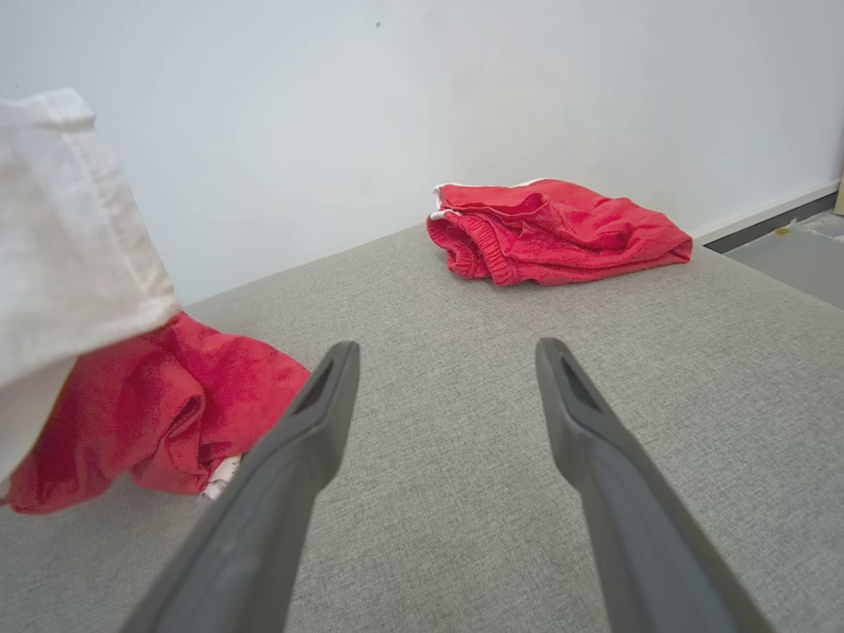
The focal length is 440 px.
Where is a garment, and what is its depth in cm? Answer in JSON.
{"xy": [541, 232], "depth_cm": 29.9}
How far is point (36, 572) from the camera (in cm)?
20.1
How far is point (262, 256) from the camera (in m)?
0.62
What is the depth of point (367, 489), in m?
0.21
